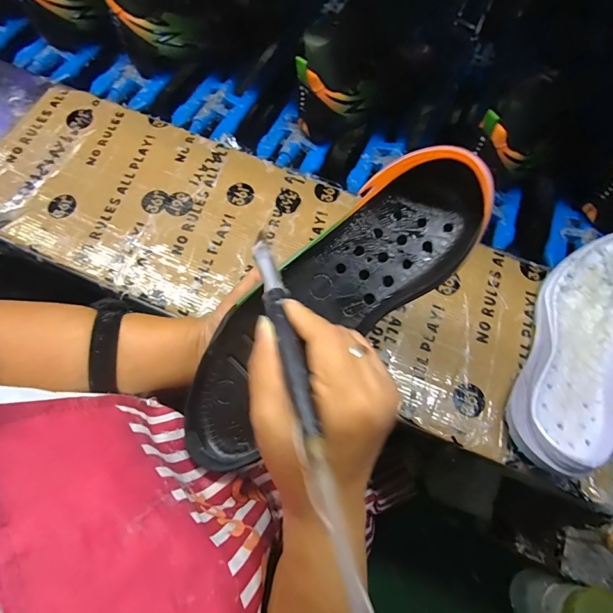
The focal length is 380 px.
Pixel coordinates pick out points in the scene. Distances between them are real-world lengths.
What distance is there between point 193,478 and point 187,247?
0.260 m

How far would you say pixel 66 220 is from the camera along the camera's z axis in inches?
17.74

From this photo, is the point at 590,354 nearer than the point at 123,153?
Yes

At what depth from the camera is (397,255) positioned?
28.3 cm

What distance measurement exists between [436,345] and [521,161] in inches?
10.76

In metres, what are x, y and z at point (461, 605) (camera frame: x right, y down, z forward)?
(0.396, 0.767, 0.967)

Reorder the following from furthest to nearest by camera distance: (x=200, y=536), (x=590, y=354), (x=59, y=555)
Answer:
(x=590, y=354) > (x=200, y=536) > (x=59, y=555)

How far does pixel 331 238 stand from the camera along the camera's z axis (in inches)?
11.53

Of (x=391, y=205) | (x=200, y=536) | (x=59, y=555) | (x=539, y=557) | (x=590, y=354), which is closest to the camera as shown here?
(x=59, y=555)

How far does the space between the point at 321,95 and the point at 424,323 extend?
0.318m

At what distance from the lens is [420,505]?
1.006 metres

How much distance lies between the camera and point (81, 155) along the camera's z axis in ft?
1.592

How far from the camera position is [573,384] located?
37.5 centimetres

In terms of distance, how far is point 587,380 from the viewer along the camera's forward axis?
1.222 ft

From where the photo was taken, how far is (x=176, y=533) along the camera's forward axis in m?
0.193

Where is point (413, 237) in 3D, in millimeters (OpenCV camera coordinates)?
(80, -52, 282)

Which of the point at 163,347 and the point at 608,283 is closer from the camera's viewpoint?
the point at 163,347

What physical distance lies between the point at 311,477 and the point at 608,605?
0.407 metres

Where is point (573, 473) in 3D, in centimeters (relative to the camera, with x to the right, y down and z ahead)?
(23.1, 14.4, 32.6)

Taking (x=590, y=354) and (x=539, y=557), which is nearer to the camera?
(x=590, y=354)

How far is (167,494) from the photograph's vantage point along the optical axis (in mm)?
212

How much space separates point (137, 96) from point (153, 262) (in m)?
0.320

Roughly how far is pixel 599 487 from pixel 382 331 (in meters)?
0.252
